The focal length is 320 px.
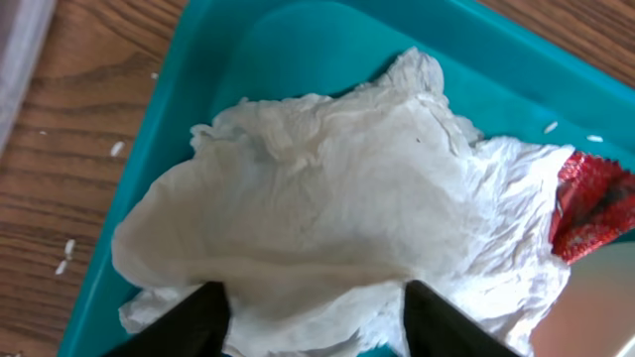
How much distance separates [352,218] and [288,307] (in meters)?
0.032

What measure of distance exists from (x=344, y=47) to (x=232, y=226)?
0.244ft

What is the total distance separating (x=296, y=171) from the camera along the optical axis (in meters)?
0.101

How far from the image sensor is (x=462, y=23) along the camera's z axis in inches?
4.46

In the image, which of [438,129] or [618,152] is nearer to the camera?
[438,129]

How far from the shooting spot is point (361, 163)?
104mm

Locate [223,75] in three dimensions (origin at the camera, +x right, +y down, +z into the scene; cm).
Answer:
(-3.4, -3.7, 11.5)

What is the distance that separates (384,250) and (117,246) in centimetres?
8.0

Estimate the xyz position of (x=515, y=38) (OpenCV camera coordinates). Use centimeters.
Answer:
(6.8, -4.9, 11.0)

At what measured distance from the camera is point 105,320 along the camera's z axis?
124 mm

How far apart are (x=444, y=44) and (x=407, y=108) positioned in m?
0.032

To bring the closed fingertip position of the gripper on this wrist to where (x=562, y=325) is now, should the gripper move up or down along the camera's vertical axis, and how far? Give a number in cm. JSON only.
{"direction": "down", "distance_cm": 3.5}

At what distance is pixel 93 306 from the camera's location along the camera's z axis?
4.55 inches

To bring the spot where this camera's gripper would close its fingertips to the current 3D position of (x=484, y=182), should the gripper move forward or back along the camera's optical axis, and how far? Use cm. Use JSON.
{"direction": "forward", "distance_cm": 2.4}

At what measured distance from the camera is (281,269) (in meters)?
0.093

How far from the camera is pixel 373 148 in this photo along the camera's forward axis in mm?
106

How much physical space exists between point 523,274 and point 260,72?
123mm

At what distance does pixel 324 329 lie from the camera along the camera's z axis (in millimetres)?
95

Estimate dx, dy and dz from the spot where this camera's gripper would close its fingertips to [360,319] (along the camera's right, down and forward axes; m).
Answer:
(0.014, 0.009, 0.003)

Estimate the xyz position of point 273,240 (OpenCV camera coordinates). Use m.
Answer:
(-0.014, 0.018, 0.097)

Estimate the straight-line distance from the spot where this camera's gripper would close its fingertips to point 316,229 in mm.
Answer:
19

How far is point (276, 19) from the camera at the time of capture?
113mm

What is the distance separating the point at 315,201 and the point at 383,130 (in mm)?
33

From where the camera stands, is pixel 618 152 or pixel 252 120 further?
pixel 618 152
